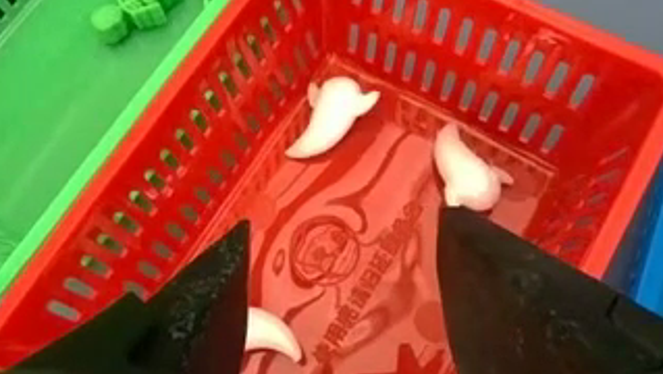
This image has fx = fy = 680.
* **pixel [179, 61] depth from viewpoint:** 0.175m.
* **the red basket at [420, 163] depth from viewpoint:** 0.220m.
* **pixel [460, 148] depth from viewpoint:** 0.211m.
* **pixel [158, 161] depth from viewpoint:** 0.180m.
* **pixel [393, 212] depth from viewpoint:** 0.216m.
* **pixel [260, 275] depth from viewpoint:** 0.211m.
